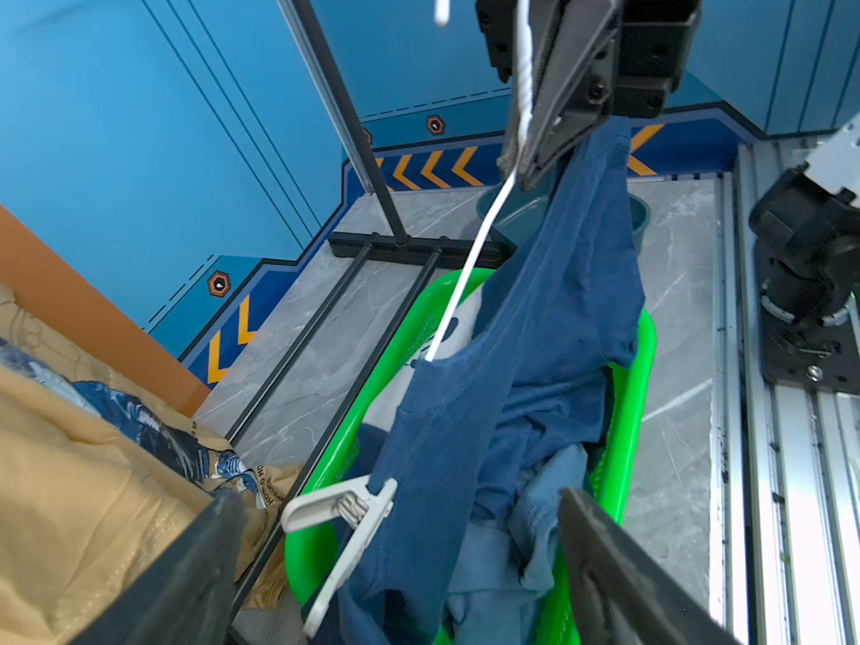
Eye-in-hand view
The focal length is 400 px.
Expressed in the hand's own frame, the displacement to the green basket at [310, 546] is 3 inches to the left, 11 inches down and 7 inches forward.
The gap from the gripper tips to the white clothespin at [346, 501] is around 3 inches.
